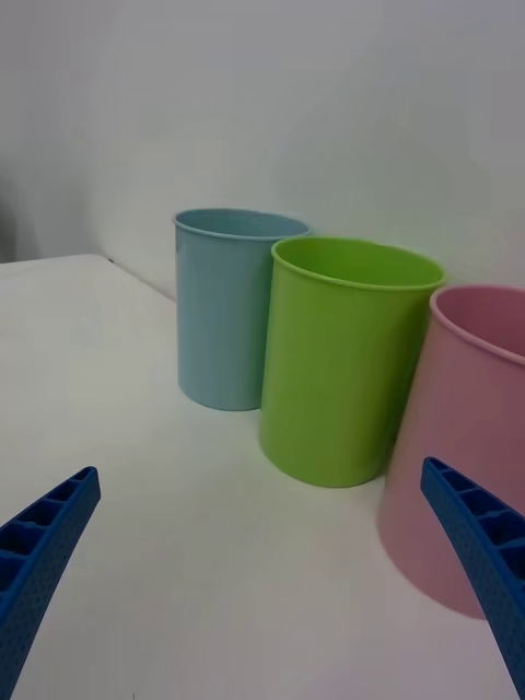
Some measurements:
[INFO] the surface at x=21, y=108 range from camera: 126.3cm.
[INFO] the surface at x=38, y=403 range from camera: 52.5cm.
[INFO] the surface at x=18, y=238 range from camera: 164.8cm.
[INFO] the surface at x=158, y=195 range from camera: 81.3cm.
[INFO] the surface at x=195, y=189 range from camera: 72.0cm.
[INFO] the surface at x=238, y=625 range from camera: 31.3cm.
